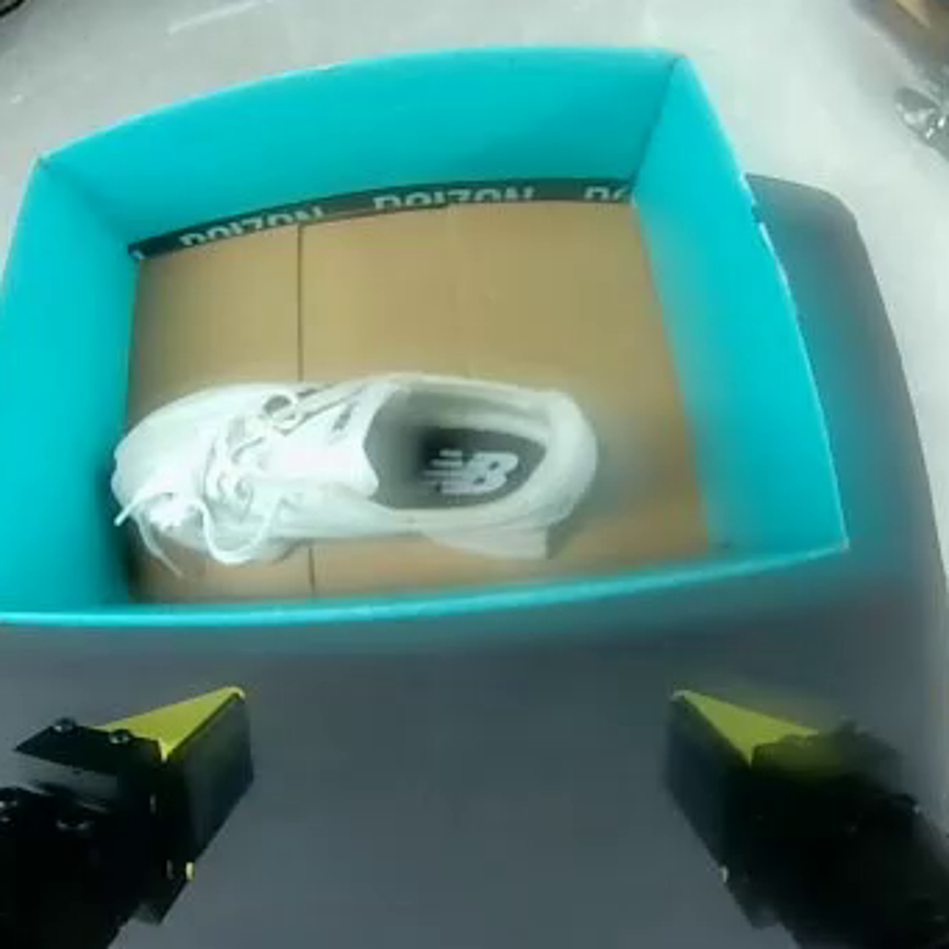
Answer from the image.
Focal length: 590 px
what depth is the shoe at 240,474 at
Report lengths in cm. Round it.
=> Roughly 28 cm
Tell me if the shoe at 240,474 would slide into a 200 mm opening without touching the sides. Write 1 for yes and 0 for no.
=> 1
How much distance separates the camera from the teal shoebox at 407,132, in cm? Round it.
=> Roughly 32 cm
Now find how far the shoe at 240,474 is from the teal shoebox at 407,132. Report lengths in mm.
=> Roughly 231 mm
